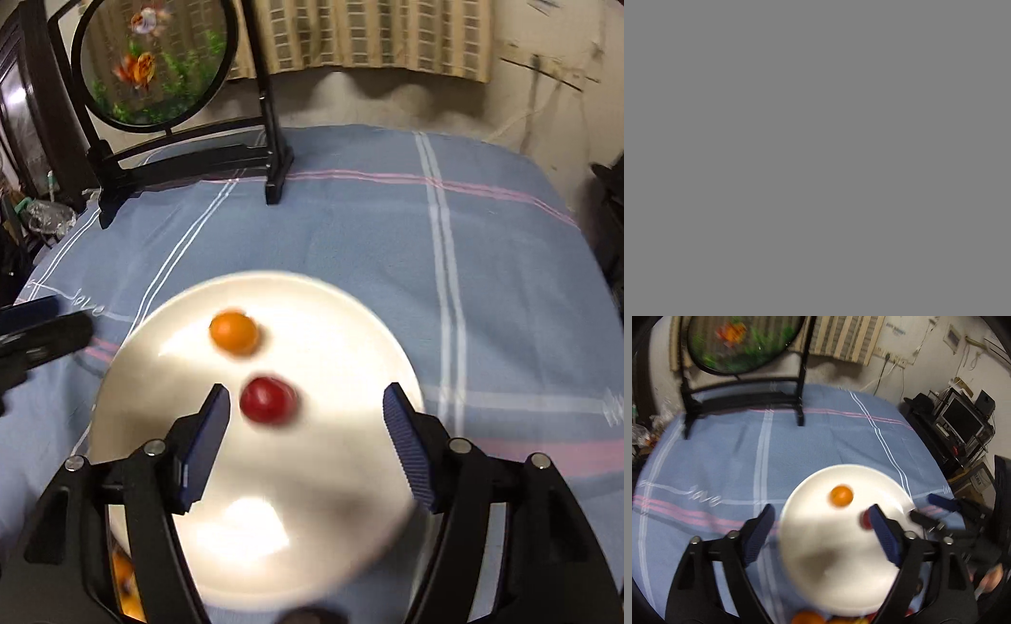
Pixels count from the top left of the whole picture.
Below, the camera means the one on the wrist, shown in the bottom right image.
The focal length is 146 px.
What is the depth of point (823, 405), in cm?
43.6
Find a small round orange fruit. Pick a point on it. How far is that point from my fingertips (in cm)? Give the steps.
Where the fingertips would meet: pixel (820, 504), depth ≈ 13.1 cm
Small round orange fruit: pixel (841, 495), depth ≈ 21.6 cm
Forward = object depth - fingertip depth = 21.6 - 13.1 = 8.5 cm
Right of the fingertips ≈ 3.2 cm
Down from the fingertips ≈ 1.0 cm
Straight-line distance = sqrt(forward^2 + right^2 + down^2) = sqrt(8.5^2 + 3.2^2 + 1.0^2) = 9.1 cm
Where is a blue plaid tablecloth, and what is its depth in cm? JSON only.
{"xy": [727, 458], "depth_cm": 25.2}
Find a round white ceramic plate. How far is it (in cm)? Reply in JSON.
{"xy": [821, 565], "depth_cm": 17.7}
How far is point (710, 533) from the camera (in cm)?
15.6
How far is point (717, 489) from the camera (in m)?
0.213
